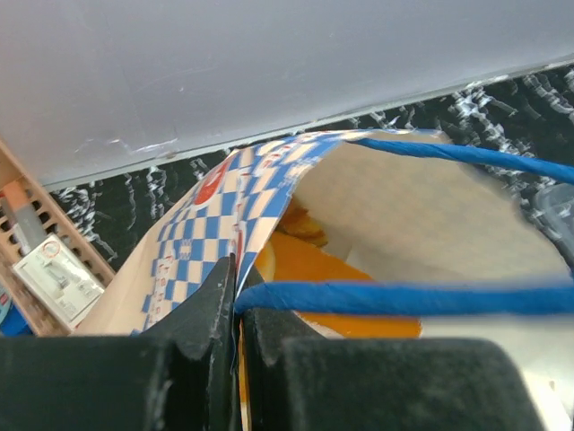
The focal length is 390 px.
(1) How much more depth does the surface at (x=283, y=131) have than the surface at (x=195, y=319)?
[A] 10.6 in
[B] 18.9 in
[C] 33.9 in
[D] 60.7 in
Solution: B
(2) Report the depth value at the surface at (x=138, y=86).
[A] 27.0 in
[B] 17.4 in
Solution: B
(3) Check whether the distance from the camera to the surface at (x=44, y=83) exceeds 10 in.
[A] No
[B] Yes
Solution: B
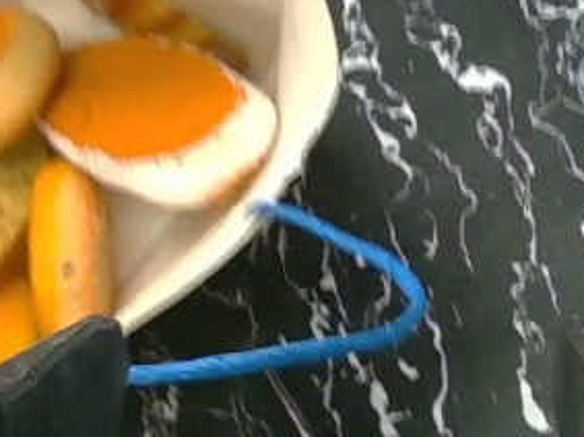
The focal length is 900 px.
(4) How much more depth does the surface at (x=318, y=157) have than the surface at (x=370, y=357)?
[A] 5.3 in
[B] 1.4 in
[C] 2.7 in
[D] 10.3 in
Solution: C
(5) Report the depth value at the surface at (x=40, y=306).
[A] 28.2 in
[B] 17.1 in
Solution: B
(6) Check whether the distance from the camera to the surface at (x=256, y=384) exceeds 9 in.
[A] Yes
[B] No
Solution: A
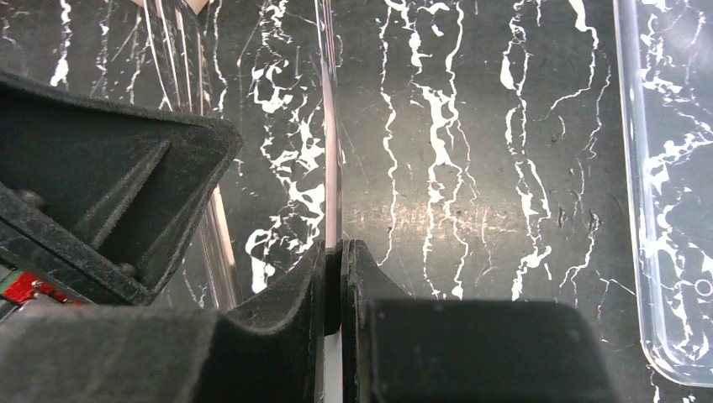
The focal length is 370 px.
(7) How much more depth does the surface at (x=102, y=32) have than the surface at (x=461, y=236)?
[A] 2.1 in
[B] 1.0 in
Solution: A
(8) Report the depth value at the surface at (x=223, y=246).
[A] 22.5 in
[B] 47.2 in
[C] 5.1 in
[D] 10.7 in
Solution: D
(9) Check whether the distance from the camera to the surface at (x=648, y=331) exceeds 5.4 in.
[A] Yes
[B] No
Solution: A
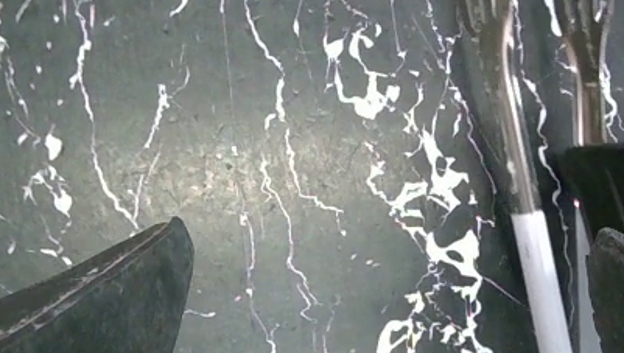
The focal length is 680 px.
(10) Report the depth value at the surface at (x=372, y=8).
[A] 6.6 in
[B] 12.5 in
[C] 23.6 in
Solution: B
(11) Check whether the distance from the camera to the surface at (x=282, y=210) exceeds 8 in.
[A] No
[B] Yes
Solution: B
